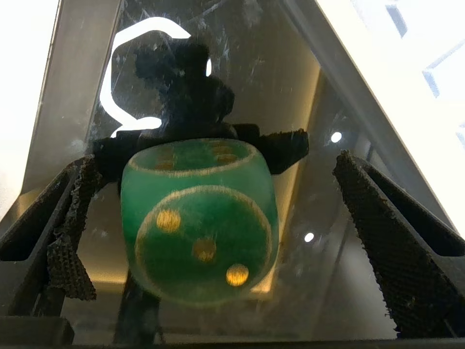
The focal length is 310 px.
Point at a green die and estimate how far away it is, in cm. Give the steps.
Pixel: (199, 217)
Opposite edges: (124, 233), (276, 211)
Apparent span = √((276 − 124)² + (233 − 211)²) = 154 px
Actual span ≈ 4.7 cm
Distance from the camera = focal length × actual span / apparent span = 310 × 4.7 / 154 = 9.5 cm
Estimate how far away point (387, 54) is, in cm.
12.8
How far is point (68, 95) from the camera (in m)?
0.13
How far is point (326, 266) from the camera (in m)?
0.16
